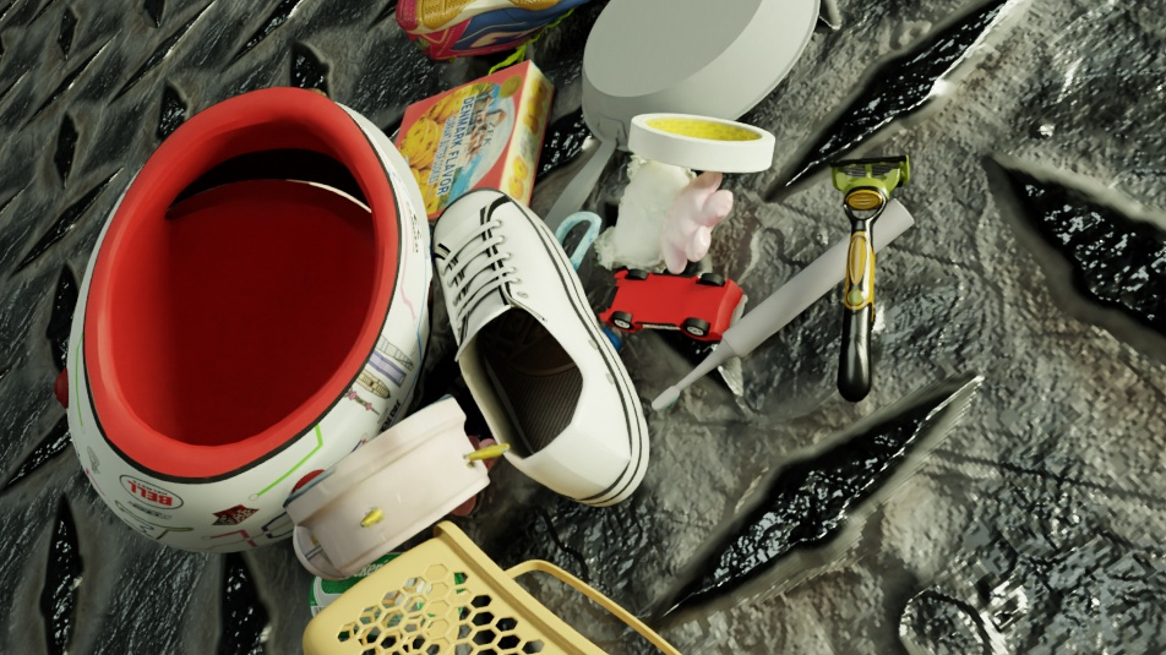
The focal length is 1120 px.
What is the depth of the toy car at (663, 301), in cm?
71.1
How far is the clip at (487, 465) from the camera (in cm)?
75.0
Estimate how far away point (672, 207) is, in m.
0.723
